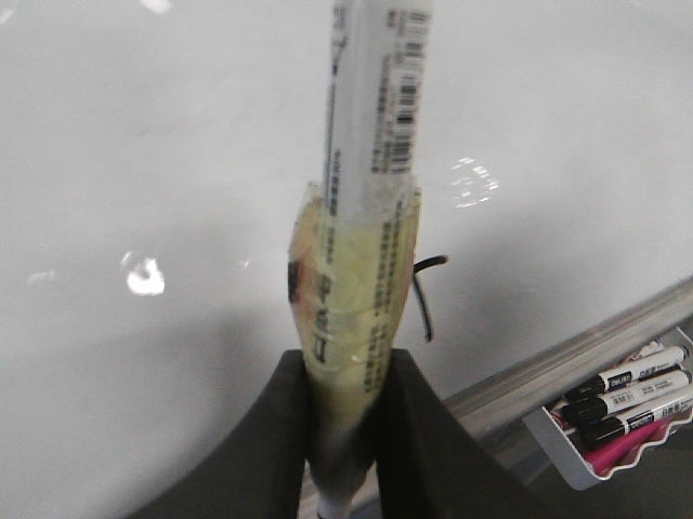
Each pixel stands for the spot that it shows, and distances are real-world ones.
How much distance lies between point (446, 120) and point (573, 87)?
0.243 feet

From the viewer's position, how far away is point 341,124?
0.259ft

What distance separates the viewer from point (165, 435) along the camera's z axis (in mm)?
133

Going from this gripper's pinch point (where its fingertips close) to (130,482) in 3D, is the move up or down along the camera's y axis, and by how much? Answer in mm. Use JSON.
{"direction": "down", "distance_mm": 26}

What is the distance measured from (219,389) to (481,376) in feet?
0.34

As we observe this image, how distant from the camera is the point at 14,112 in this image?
11.6cm

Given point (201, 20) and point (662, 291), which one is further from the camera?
point (662, 291)

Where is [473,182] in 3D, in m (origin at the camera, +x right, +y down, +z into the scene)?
(0.046, -0.020, 0.194)

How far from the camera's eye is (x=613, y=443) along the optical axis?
15.67 inches

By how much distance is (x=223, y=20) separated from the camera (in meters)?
0.14

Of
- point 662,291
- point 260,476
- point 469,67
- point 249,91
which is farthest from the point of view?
point 662,291

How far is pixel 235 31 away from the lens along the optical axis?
0.14m

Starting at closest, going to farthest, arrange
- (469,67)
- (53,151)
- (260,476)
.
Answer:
(260,476)
(53,151)
(469,67)

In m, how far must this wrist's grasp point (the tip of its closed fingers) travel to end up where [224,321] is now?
0.04

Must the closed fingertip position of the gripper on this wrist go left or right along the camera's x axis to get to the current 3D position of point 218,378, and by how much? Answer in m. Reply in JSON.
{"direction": "left", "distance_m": 0.034}

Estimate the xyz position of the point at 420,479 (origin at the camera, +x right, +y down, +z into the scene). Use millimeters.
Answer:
(9, 31, 69)

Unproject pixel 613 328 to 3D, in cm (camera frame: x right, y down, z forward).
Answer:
(12.4, 4.2, 25.1)

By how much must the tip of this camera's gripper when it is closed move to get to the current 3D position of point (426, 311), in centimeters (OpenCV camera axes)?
(2.7, -0.8, 6.5)

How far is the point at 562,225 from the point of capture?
22.3cm

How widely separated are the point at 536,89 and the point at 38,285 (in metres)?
0.18

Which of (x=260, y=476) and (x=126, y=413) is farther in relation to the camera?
(x=126, y=413)

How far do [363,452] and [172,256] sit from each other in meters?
0.07

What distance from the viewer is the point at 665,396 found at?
1.414ft

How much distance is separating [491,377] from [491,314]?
2.5 centimetres

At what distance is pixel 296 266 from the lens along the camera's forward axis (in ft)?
0.31

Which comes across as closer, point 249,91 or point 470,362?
point 249,91
